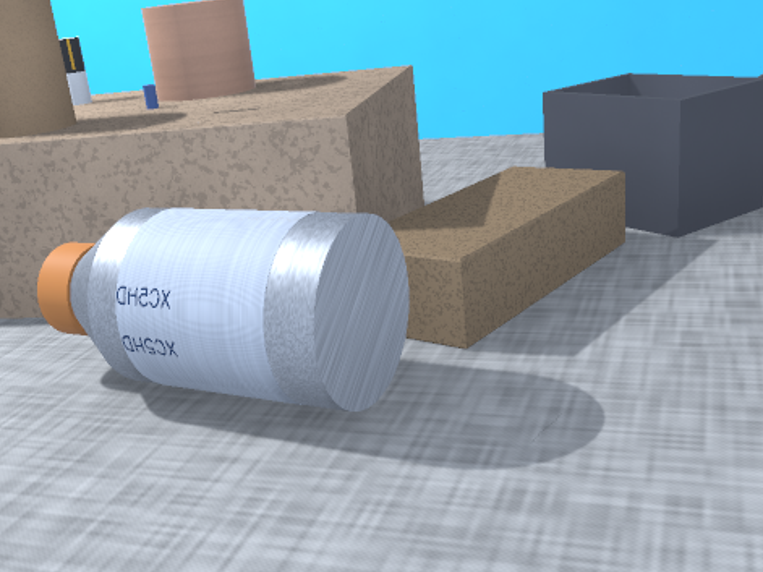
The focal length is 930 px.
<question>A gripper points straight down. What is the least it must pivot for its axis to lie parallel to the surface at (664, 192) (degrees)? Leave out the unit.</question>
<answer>0</answer>
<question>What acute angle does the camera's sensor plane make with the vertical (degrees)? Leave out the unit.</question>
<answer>19</answer>
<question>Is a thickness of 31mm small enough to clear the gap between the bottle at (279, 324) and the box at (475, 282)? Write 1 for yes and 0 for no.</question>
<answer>0</answer>
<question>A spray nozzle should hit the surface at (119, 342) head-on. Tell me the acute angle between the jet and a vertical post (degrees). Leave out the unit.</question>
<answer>81</answer>
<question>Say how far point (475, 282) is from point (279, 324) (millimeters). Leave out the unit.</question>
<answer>79</answer>
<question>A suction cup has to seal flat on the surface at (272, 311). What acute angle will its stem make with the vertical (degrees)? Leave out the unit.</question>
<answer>71</answer>
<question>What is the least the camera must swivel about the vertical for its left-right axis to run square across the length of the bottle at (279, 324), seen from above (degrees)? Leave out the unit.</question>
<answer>61</answer>
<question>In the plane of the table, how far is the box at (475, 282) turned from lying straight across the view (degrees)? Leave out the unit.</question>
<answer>53</answer>
